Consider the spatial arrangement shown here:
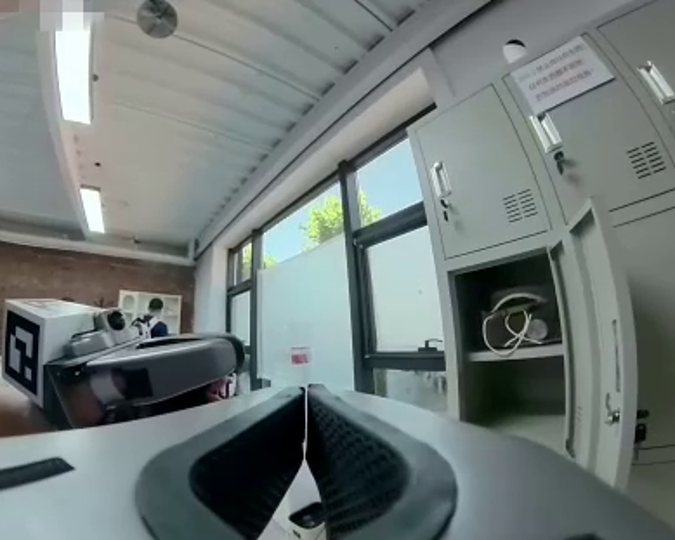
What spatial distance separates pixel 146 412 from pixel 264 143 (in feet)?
7.970

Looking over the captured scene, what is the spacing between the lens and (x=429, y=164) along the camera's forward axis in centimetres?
70.4

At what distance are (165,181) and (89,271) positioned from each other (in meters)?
2.330

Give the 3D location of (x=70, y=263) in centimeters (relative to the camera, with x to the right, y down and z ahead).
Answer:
(-415.6, -5.9, 291.6)

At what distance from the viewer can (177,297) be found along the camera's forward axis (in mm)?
3917

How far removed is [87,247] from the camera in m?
3.015

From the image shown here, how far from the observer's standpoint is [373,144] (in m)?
1.893

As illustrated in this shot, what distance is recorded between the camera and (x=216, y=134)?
195.3 cm

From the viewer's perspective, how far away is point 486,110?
1.884 ft

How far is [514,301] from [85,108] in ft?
7.307

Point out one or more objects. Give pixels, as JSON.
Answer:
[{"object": "cable", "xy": [514, 323]}]

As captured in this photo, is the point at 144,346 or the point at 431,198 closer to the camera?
the point at 144,346

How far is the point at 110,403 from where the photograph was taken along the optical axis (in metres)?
0.126

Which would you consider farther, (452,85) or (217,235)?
(217,235)

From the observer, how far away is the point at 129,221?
316.2cm

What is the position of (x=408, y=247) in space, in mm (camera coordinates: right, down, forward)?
(441, -137, 1607)

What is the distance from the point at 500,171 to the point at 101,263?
4920 millimetres

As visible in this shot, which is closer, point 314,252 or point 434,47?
point 434,47
